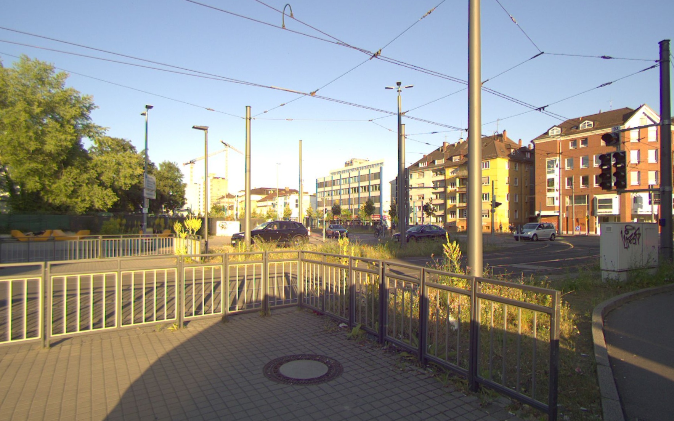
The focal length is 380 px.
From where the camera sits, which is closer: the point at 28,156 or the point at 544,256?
the point at 544,256

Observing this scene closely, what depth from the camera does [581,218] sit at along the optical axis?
64636mm

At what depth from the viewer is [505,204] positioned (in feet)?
259

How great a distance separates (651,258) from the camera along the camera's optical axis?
409 inches

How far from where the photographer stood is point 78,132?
2037 inches

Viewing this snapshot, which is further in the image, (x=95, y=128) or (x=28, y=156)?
(x=95, y=128)

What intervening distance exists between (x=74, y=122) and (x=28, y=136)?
1058 centimetres

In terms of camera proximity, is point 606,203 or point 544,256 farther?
point 606,203

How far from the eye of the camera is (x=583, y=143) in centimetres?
6520

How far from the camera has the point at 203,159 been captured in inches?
519

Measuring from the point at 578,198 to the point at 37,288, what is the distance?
75.8m

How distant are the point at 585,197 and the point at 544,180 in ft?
23.4

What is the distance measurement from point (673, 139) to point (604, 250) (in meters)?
73.4

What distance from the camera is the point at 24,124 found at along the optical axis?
4303 centimetres

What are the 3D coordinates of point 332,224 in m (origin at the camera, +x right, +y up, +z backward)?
(-0.60, -1.75, -46.65)

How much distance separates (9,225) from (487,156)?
7690 cm

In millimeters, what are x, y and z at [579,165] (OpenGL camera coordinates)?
(41813, 7450, -65745)

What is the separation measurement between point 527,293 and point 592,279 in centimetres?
336

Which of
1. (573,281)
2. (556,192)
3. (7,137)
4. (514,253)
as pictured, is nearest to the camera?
(573,281)

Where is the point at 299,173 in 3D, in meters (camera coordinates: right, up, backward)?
(-4.30, 4.04, -42.31)

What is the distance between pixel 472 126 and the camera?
7060 mm

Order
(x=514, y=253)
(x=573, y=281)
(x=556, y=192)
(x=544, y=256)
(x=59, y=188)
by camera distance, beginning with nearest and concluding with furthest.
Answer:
(x=573, y=281)
(x=544, y=256)
(x=514, y=253)
(x=59, y=188)
(x=556, y=192)

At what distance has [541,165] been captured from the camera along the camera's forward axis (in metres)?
70.0
